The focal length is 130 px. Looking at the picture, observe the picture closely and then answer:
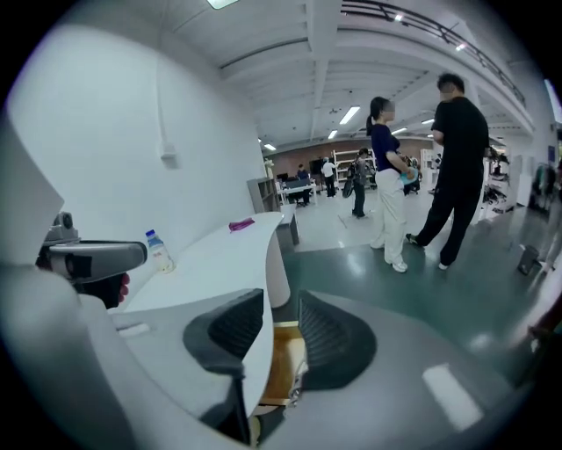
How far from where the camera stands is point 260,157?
220.6 cm

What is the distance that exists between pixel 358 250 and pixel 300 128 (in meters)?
4.527

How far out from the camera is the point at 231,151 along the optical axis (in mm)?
1288

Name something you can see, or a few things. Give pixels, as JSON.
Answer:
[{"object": "wooden drawer", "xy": [282, 357]}]

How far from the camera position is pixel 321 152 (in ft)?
16.293

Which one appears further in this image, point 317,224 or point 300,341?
point 317,224

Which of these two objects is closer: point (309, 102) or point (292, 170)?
point (309, 102)

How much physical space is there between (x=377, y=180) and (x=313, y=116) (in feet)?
10.590

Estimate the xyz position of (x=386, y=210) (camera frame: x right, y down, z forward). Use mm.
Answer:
(1023, -130, 1116)

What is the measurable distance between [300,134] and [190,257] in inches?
222.95

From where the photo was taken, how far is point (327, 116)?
318.8 centimetres

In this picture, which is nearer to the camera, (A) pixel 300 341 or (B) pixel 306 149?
(A) pixel 300 341

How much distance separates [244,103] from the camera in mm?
1680

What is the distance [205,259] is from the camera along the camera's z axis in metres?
0.527

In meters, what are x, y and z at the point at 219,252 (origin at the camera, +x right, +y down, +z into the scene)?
(-0.300, 0.135, 0.572)

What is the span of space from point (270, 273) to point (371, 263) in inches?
45.38

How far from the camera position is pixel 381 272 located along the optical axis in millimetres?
1106

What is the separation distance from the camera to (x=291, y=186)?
4488mm
